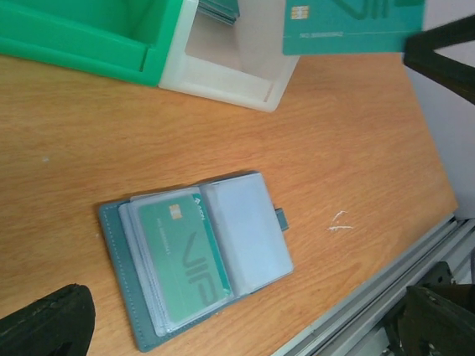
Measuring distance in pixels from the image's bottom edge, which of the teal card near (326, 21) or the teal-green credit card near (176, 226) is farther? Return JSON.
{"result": "the teal card"}
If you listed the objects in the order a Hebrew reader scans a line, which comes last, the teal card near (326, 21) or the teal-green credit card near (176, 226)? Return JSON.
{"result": "the teal-green credit card"}
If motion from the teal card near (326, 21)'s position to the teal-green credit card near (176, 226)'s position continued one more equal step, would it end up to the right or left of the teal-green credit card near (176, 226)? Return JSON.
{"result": "left"}
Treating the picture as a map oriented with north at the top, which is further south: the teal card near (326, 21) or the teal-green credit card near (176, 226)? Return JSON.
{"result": "the teal-green credit card"}
